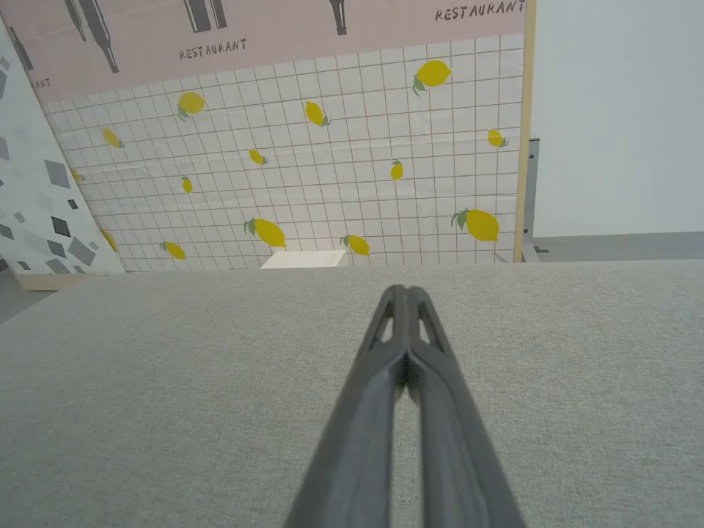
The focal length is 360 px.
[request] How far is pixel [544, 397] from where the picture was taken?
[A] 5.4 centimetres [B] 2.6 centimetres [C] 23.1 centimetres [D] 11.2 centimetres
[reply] [C] 23.1 centimetres
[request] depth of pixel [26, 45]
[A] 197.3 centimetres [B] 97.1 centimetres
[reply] [B] 97.1 centimetres
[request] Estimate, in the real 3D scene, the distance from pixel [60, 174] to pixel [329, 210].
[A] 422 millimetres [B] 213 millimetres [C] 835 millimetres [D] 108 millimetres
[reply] [C] 835 millimetres
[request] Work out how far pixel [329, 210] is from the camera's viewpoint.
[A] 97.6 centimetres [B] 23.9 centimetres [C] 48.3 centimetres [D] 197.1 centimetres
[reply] [A] 97.6 centimetres
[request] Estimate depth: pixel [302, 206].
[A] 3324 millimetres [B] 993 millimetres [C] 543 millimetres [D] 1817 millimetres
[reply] [B] 993 millimetres
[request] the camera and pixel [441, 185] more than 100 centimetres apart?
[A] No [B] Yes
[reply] [A] No
